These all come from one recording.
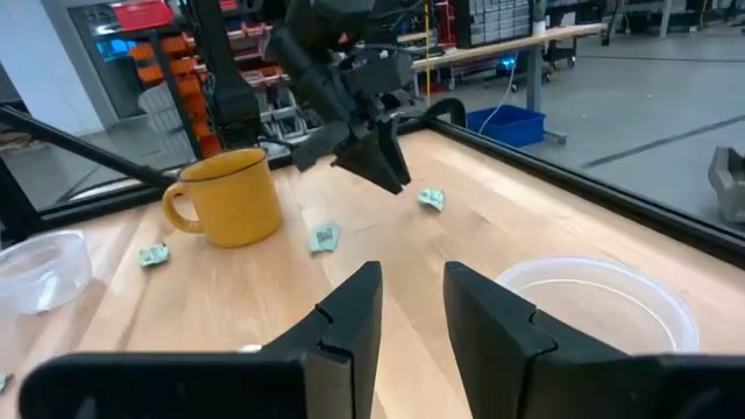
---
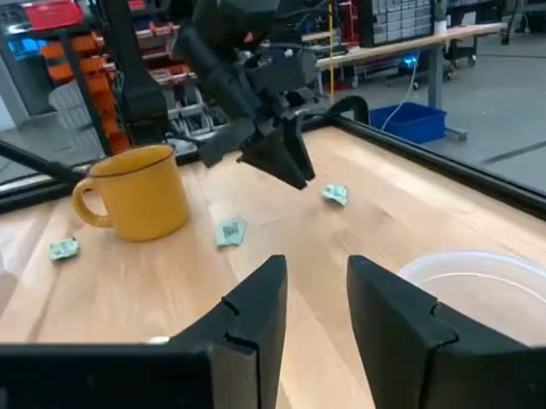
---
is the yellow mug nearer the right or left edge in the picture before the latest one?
left

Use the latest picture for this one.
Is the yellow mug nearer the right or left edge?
left

